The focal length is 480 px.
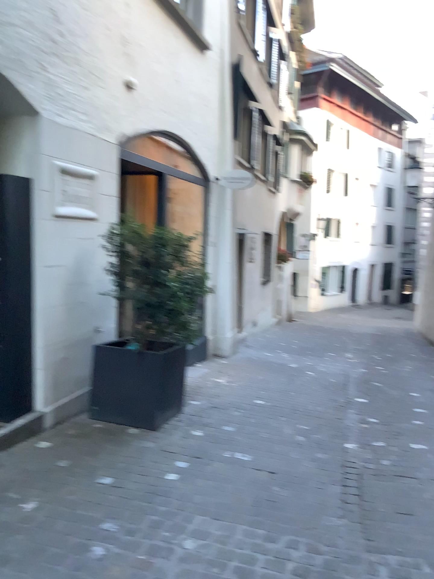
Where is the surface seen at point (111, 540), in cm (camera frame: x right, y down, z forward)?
(-49, 119, 223)

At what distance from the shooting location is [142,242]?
12.7 feet

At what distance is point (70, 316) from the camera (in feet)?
12.9

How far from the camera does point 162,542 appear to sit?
225 cm

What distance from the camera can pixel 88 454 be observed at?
10.4ft

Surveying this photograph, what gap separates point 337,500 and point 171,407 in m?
1.59

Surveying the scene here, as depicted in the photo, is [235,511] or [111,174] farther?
[111,174]

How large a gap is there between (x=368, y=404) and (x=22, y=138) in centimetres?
405

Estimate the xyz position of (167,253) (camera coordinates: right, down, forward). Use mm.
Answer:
(-398, -243, 3930)

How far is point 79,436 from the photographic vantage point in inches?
137

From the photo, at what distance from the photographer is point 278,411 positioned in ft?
14.9

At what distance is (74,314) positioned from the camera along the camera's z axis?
394 centimetres

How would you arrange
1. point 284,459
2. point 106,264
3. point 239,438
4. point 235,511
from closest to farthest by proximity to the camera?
point 235,511, point 284,459, point 239,438, point 106,264

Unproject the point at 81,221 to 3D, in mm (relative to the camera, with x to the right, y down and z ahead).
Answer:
(-1078, -492, 3857)

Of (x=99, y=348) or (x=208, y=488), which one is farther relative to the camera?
(x=99, y=348)

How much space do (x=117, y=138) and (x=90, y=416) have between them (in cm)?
236

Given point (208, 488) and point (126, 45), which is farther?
point (126, 45)

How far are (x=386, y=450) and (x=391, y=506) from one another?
1011mm

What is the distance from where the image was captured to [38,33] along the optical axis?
3.30 metres

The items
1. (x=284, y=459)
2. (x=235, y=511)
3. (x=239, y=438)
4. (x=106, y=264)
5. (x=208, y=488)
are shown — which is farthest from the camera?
(x=106, y=264)

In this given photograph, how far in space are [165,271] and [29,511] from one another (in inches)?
78.8

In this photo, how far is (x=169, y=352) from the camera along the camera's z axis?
3928mm

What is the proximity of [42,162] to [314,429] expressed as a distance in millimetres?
3016
